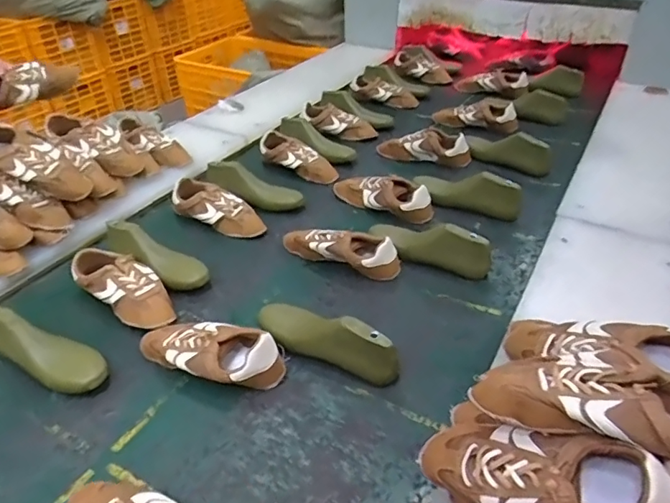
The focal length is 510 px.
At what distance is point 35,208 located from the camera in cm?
103.8

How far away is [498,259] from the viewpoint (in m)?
1.034

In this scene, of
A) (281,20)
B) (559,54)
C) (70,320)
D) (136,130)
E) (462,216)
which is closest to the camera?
(70,320)

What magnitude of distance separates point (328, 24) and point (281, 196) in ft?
4.238

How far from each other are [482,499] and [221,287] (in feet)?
2.054

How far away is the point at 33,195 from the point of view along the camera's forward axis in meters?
1.034

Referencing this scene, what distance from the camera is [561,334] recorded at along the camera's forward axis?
69.5 cm

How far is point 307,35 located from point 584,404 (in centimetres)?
212.3

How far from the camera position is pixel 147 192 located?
1198mm

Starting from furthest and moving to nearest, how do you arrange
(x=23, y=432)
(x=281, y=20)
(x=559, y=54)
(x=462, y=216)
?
(x=281, y=20), (x=559, y=54), (x=462, y=216), (x=23, y=432)

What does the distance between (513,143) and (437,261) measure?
52.3cm

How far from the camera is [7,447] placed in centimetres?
72.2

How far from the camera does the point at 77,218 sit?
1.083 metres

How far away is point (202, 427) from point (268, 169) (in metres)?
0.839

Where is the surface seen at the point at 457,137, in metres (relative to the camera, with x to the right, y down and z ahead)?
(0.324, -0.300, 1.325)

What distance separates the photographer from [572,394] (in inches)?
19.26

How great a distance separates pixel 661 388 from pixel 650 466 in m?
0.112

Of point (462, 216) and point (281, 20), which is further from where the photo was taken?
point (281, 20)

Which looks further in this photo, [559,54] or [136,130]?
[559,54]

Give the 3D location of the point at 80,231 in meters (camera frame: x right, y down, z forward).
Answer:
(-0.525, -0.042, 1.053)

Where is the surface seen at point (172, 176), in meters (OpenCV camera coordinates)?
(-0.391, -0.181, 1.228)

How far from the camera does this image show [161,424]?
0.743m
